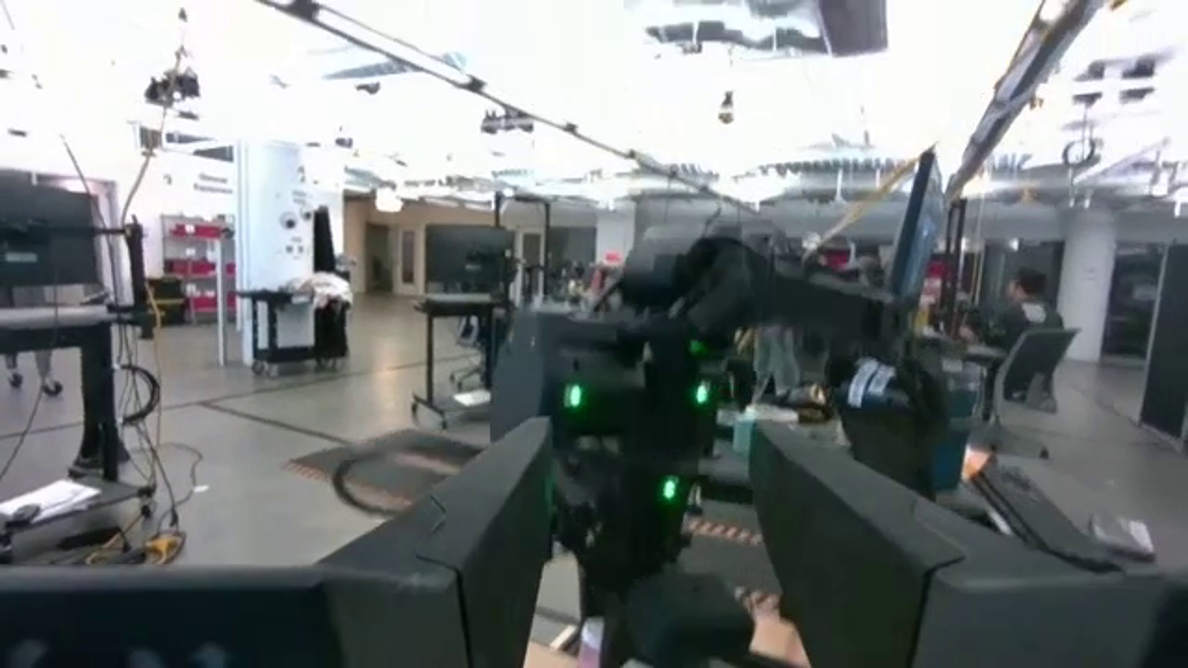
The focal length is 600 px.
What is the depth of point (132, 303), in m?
2.667
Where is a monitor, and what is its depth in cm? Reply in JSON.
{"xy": [47, 214], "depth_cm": 242.5}
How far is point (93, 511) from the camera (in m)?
2.594
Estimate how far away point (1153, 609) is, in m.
0.037
